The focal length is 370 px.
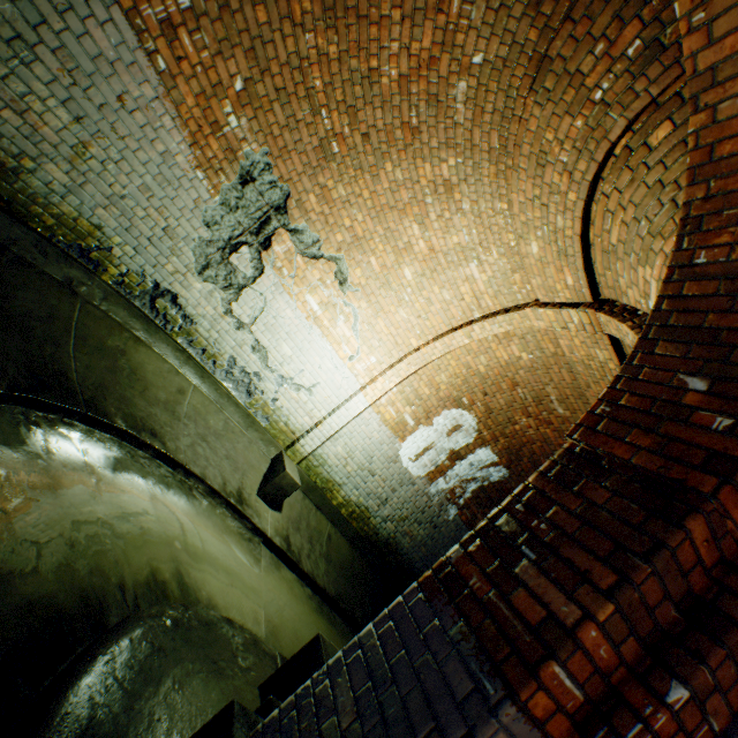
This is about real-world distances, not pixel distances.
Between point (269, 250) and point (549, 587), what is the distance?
469 centimetres

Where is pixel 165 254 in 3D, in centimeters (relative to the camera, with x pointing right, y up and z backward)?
(-234, 132, -424)

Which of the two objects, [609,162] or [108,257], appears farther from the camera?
[108,257]

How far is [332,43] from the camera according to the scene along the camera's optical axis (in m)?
3.35

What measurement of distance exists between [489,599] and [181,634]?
2048 millimetres

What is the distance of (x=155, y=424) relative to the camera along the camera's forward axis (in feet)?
13.4

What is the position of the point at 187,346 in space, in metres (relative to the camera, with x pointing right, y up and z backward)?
(-2.48, 0.31, -5.03)

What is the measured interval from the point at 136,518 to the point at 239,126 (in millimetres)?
3792

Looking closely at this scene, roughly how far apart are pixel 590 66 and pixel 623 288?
1.96 m

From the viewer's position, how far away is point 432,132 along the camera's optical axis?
405 cm

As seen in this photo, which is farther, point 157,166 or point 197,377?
point 197,377

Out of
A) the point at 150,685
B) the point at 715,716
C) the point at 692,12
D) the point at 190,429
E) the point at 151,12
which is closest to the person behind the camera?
the point at 715,716

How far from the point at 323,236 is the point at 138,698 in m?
4.81

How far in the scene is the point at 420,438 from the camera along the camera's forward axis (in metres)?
6.81

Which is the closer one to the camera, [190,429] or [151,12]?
[151,12]

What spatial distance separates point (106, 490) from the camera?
9.59ft

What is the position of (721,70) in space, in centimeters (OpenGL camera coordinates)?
(162, 137, -170)

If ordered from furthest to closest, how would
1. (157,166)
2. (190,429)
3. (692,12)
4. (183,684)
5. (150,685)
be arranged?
(190,429)
(157,166)
(183,684)
(150,685)
(692,12)

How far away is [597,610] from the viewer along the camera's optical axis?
130 centimetres

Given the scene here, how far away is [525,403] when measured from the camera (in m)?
6.36

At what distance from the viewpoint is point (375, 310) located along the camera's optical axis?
19.5 feet

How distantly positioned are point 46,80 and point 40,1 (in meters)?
0.48

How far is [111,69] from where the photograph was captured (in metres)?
2.78
